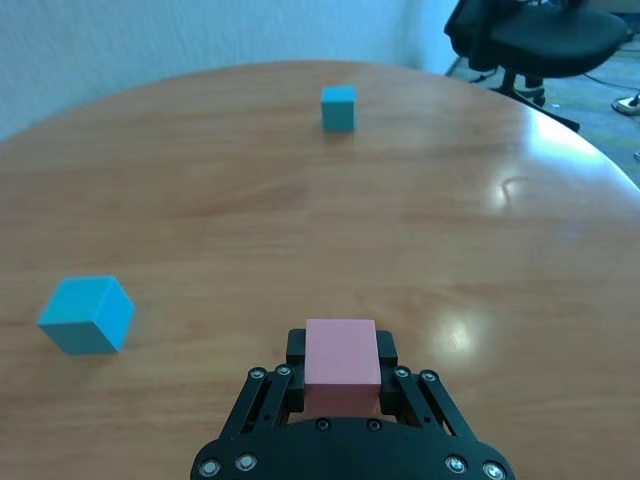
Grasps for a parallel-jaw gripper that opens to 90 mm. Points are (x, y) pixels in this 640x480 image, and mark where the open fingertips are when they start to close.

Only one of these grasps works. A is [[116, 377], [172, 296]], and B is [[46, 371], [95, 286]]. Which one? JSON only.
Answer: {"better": "B", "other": "slips"}

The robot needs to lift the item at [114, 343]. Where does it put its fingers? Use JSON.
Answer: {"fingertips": [[35, 327], [157, 326]]}

